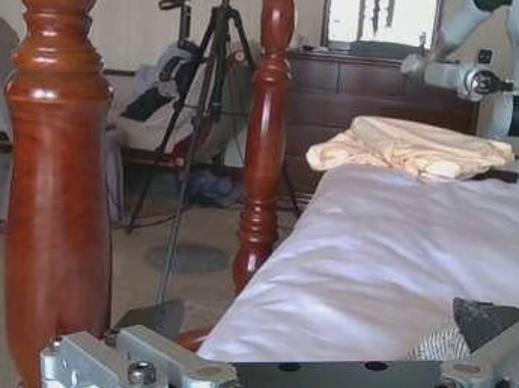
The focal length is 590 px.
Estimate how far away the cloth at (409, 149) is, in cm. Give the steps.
Real span ≈ 46.7 cm
Opposite edges: (326, 141), (513, 160)
Span in the image = sqrt((513 - 326)^2 + (160 - 141)^2) = 188 px
Distance = focal length * real span / span in the image = 590 * 46.7 / 188 = 146.6 cm
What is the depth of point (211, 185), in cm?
347.5
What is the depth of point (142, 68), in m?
3.859
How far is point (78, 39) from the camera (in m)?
0.509
